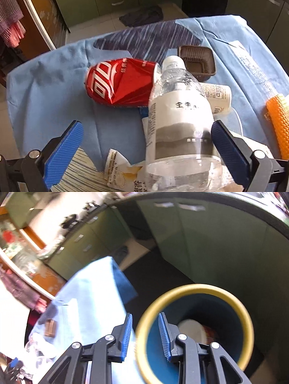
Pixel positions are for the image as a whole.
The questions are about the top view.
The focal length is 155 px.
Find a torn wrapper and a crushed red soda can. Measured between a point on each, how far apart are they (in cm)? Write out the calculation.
Torn wrapper: pixel (123, 175), depth ≈ 15.1 cm
Crushed red soda can: pixel (121, 83), depth ≈ 22.0 cm
Difference in the image plane ≈ 10.6 cm
Depth difference = 22.0 - 15.1 = 6.9 cm
Distance = sqrt(difference in the image plane^2 + depth difference^2) = sqrt(10.6^2 + 6.9^2) = 12.6 cm
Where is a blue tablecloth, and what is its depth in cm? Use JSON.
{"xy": [48, 95], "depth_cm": 26.4}
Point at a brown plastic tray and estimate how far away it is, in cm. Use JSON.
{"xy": [197, 60], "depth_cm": 29.2}
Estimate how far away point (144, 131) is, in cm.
21.6
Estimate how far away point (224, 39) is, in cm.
31.6
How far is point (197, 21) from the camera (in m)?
0.33
